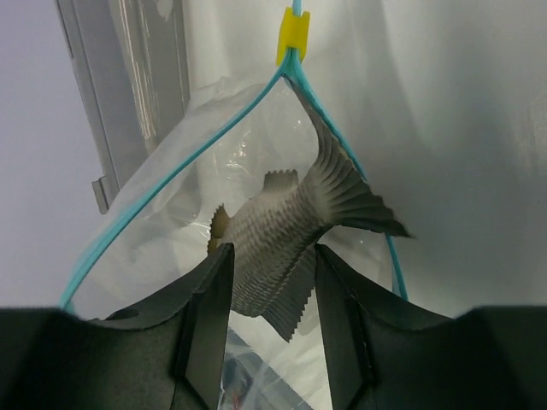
Along the gripper's pointing direction, how far is the fingertip plane from the grey scaly toy fish at 274,231? I need it in m. Leave out the unit.
0.006
